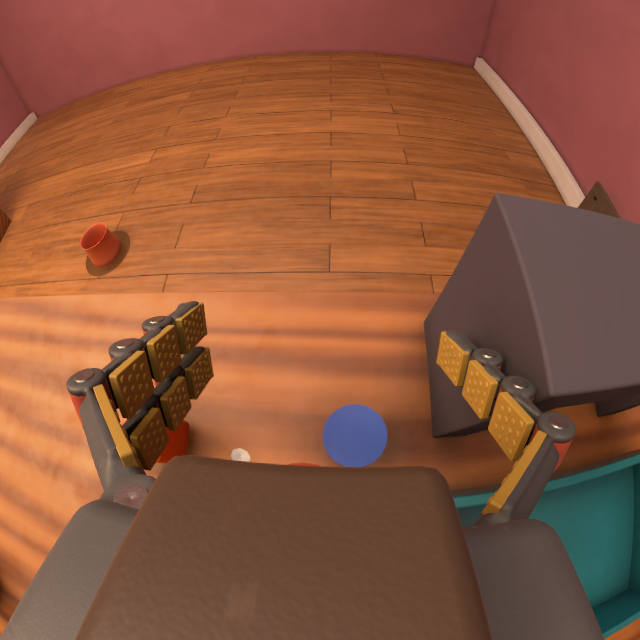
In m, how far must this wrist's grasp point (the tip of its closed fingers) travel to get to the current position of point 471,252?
0.097

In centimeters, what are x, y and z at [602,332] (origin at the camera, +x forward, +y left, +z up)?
(10.5, -12.1, -0.5)

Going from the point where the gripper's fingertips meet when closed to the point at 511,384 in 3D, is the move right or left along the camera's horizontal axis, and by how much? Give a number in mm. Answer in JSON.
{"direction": "right", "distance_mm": 69}

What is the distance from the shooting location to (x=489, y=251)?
14.9 cm

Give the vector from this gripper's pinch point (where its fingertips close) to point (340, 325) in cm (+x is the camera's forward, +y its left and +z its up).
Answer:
(11.0, -1.3, 0.8)

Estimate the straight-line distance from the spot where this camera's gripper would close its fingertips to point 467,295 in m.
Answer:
0.087

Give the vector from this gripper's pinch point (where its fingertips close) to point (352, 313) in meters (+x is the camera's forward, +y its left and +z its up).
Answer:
(0.115, -0.024, 0.018)

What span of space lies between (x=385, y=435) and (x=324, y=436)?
36 mm

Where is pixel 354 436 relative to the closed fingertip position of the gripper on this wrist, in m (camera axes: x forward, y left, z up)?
(0.015, -0.016, -0.055)

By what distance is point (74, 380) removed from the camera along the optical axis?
8.6cm

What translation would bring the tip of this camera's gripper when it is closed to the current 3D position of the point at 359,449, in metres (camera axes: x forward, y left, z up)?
(0.012, -0.019, -0.062)

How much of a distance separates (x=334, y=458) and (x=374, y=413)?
1.40 inches

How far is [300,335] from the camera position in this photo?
0.276m

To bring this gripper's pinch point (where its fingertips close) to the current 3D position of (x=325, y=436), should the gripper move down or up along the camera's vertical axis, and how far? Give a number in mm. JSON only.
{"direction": "down", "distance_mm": 55}

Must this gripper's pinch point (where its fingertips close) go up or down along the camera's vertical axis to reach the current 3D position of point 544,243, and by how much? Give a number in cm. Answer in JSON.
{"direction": "up", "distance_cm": 4.8}

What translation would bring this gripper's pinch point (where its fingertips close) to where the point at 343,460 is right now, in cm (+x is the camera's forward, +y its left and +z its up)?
(0.9, -0.9, -6.8)

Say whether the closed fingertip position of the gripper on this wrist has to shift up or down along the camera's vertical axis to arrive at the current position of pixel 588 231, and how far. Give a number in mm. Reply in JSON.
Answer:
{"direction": "up", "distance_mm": 59}

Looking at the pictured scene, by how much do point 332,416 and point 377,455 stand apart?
35mm

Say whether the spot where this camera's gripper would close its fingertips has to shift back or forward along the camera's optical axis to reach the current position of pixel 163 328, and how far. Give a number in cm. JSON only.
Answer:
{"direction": "back", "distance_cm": 3.5}

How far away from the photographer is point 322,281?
1264mm
